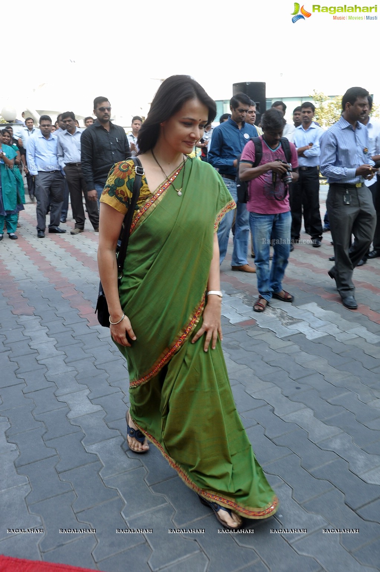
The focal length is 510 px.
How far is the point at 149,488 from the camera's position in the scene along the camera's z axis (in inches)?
101

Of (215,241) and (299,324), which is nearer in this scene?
(215,241)

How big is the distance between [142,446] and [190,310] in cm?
97

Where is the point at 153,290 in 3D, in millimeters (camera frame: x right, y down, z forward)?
(-161, 18, 2254)

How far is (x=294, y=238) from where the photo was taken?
783 cm

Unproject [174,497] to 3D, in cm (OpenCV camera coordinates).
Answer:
(-7, 102, 249)

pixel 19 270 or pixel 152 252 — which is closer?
pixel 152 252

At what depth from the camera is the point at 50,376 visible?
12.6ft

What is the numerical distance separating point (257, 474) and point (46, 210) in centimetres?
804

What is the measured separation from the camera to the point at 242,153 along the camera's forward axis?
5.08 metres

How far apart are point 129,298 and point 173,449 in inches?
28.6

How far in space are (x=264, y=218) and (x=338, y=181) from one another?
794mm

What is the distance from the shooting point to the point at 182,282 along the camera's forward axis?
225 cm

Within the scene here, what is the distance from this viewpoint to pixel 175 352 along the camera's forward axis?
7.57ft

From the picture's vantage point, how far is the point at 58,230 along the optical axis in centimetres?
960

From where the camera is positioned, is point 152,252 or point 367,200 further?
point 367,200

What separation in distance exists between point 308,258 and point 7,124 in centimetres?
1016

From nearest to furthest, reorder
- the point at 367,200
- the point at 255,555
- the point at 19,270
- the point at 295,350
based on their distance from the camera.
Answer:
the point at 255,555 → the point at 295,350 → the point at 367,200 → the point at 19,270

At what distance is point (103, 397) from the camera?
3471mm

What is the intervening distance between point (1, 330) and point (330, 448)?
3.25 meters

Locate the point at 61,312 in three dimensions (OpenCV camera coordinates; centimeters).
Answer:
(-131, 27, 523)

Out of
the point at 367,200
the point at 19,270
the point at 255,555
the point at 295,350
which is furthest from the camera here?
the point at 19,270

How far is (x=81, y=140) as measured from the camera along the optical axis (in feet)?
24.8
